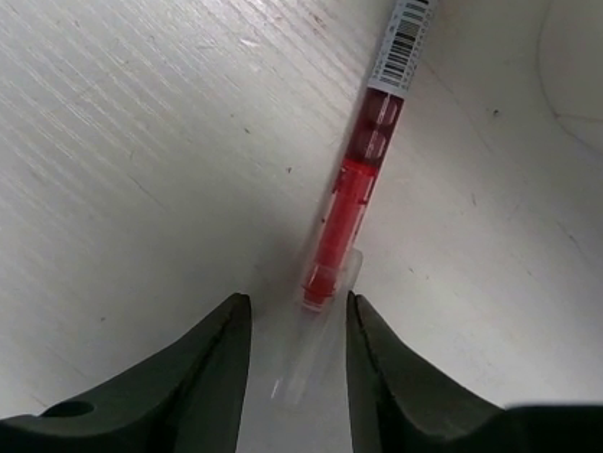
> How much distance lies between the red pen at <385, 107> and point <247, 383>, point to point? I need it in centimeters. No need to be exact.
8 centimeters
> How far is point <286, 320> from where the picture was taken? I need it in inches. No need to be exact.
6 inches
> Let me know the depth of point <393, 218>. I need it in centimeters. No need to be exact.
15 centimeters
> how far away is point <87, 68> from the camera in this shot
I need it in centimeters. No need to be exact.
13 centimeters
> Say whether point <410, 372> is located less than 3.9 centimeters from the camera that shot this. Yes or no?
No
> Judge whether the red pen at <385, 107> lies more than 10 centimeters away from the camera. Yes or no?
Yes
